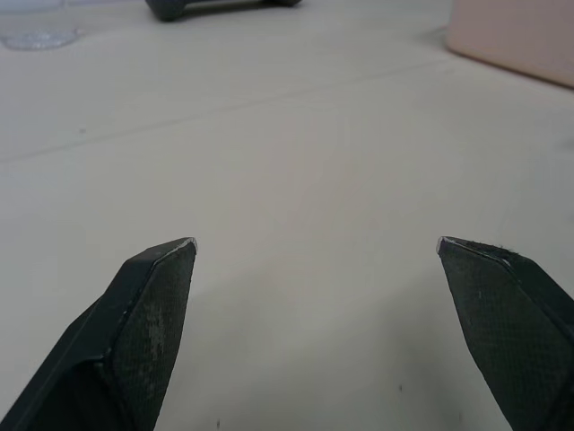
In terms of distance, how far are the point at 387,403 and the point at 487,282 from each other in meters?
0.05

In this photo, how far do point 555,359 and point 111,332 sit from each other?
7.4cm

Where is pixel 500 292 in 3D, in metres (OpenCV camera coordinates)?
(0.044, 0.016, 0.073)

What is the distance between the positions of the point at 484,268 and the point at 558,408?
0.091ft

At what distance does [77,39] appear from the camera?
438 mm

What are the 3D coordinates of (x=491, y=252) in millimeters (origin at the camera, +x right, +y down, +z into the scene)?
(46, 9, 79)

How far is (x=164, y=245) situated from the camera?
91 mm

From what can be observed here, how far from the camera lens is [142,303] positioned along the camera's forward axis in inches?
2.56

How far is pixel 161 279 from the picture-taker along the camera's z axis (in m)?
0.07

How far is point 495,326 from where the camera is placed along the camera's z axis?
75 millimetres

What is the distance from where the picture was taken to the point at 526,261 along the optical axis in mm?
73

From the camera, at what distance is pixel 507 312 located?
0.232 feet

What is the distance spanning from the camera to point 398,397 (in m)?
0.11

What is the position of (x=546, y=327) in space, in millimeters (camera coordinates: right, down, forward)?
(45, 20, 61)

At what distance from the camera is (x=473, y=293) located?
84 mm
